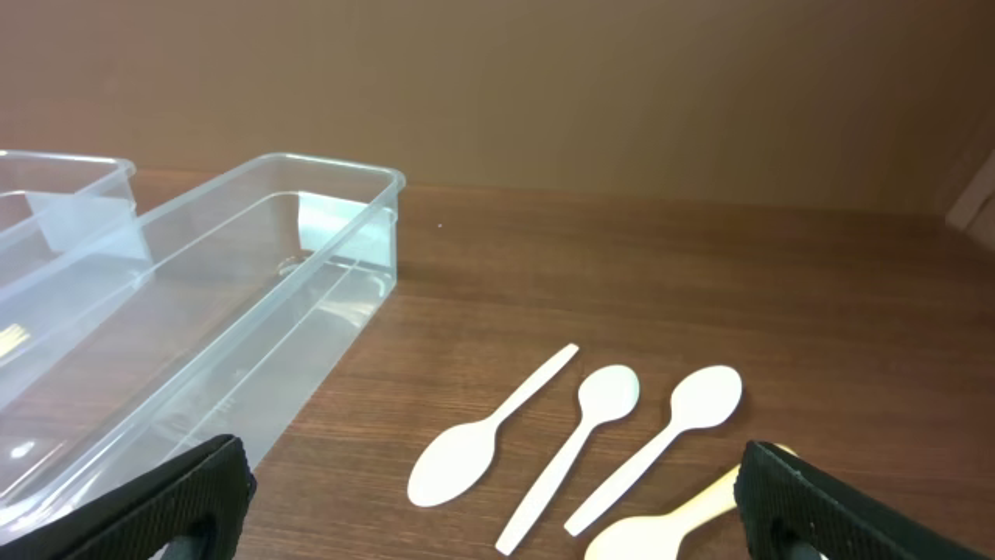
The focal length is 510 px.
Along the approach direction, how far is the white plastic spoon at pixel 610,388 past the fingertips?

8.6 inches.

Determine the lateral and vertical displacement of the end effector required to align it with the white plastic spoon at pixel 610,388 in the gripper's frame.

Right 3.2 inches, then down 5.7 inches.

